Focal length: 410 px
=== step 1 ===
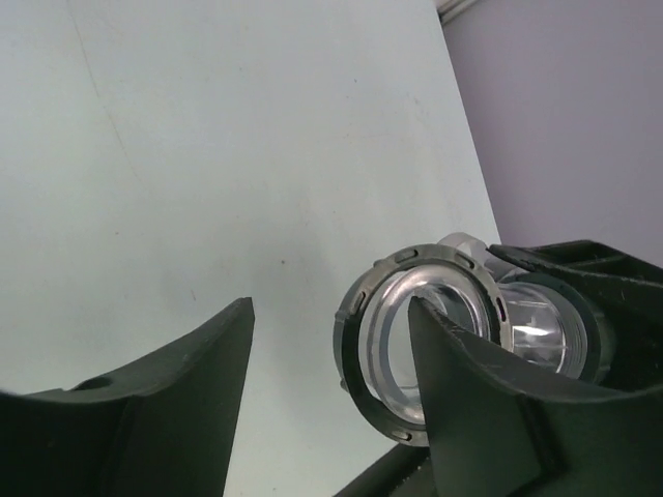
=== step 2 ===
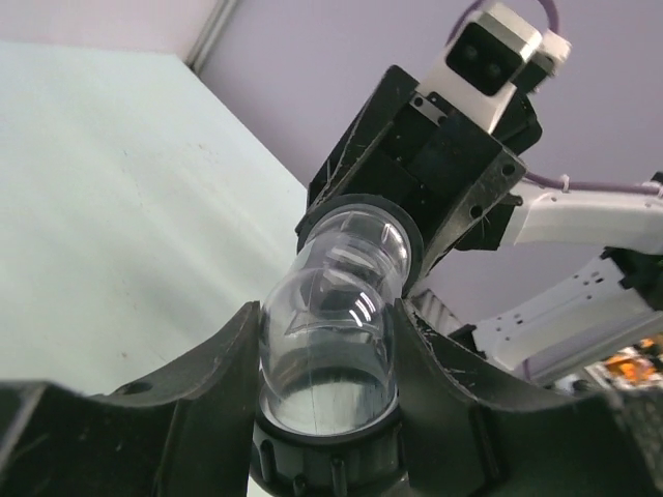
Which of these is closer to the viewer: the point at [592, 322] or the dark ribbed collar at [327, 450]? The dark ribbed collar at [327, 450].
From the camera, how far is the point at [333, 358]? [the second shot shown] Approx. 11.4 cm.
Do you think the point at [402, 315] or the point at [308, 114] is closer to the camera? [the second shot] The point at [402, 315].
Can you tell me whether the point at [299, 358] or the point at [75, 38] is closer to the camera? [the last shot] The point at [299, 358].
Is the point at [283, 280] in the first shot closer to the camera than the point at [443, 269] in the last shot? Yes.
